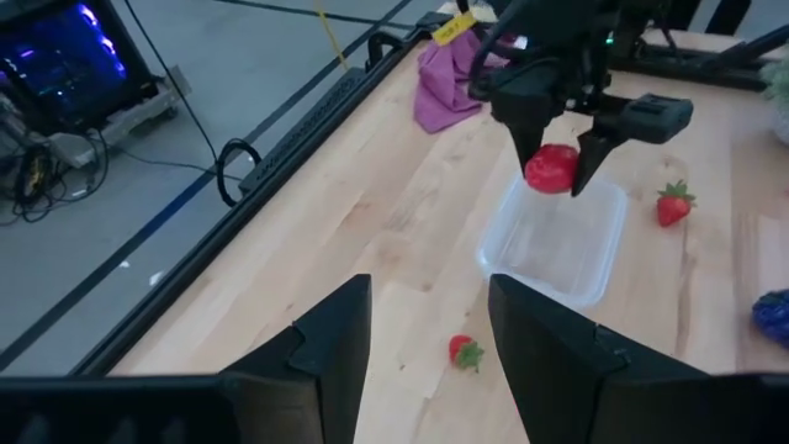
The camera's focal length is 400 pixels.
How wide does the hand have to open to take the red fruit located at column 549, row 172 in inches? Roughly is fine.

2

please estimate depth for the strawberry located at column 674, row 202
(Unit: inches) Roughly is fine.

17

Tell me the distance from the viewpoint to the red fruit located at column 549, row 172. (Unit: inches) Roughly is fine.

14

